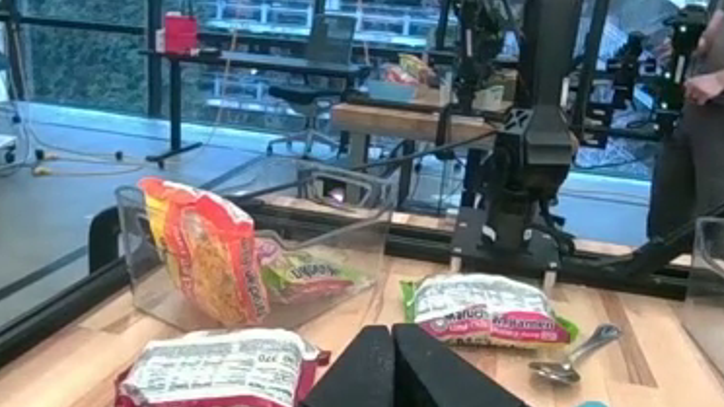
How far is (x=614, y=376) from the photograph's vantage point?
529 mm

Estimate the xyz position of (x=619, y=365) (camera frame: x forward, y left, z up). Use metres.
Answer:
(0.549, -0.225, -0.142)

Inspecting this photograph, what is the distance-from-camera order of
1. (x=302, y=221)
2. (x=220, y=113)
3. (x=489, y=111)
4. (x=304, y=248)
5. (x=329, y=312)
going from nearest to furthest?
1. (x=304, y=248)
2. (x=329, y=312)
3. (x=302, y=221)
4. (x=489, y=111)
5. (x=220, y=113)

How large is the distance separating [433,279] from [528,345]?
109 mm

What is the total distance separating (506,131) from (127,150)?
4542 mm

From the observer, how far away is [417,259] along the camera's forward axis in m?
0.761

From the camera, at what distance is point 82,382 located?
0.441m

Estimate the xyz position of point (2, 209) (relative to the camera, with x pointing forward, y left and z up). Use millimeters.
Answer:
(3473, 2030, -35)

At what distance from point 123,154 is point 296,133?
4.267 ft

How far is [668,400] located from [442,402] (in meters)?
0.502

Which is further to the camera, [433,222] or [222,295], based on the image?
[433,222]

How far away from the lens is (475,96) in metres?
2.113

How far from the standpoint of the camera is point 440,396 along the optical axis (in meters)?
0.076

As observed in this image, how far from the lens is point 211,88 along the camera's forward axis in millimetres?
4785

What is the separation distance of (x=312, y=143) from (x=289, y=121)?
0.275 meters

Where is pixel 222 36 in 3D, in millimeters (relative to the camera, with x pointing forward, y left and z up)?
(4677, 1030, 1221)

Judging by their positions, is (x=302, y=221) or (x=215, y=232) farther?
(x=302, y=221)

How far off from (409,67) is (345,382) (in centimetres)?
244.2

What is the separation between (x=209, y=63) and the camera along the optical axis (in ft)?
14.625

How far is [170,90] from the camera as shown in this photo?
4.642 meters

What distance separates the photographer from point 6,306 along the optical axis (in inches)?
93.86

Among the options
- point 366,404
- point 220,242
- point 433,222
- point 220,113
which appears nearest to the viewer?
point 366,404

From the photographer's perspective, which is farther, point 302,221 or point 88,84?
point 88,84
